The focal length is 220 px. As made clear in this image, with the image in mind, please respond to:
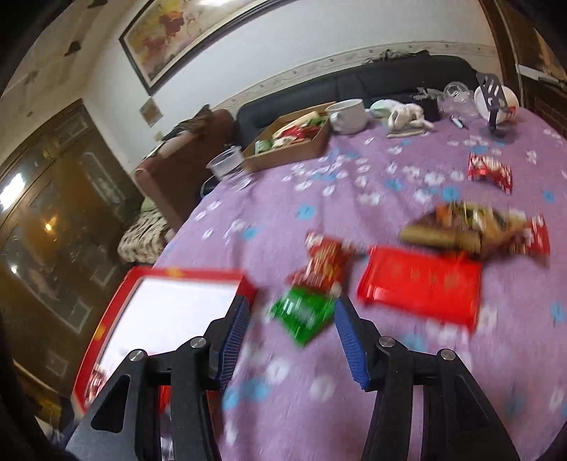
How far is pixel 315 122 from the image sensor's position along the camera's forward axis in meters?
0.468

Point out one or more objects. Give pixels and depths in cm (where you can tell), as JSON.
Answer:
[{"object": "white bowl", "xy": [349, 114], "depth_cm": 37.6}, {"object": "small red patterned bag", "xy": [324, 262], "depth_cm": 17.7}, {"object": "clear plastic cup", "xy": [227, 163]}, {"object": "flat red packet", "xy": [422, 284], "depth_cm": 13.7}, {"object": "cloth", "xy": [404, 115], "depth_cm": 31.6}, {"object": "green packet", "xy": [303, 314], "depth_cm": 16.5}]

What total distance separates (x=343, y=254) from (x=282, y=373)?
112 millimetres

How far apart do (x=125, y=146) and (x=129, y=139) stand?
197 mm

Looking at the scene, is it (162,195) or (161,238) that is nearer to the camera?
(162,195)

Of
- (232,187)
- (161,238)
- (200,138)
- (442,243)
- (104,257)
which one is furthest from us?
(104,257)

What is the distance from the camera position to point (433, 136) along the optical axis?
289 mm

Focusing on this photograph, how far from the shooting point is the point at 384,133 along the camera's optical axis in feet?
1.164

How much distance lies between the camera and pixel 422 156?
0.847 ft

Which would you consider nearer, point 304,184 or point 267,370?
point 267,370

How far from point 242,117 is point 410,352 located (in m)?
1.730

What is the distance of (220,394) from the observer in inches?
5.55

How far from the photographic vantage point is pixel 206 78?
4.556ft

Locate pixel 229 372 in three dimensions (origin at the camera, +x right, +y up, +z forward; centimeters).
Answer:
(-2.4, -5.1, 7.4)

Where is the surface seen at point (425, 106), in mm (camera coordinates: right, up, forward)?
(281, 282, 316)

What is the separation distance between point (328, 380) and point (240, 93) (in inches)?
76.80

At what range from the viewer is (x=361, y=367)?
6.9 centimetres

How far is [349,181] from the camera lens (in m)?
0.281
